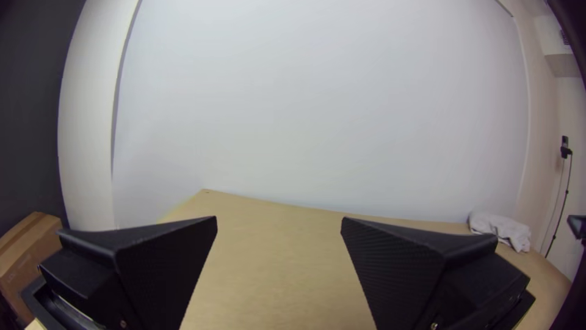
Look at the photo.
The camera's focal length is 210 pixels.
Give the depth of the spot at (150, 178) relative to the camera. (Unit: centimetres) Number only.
60.3

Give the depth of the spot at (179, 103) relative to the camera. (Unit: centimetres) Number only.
55.7

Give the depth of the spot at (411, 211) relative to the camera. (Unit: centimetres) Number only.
57.2

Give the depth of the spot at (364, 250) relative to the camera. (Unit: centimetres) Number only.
8.3

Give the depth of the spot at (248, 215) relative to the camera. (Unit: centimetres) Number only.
47.3

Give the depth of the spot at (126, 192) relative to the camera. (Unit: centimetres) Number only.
62.2

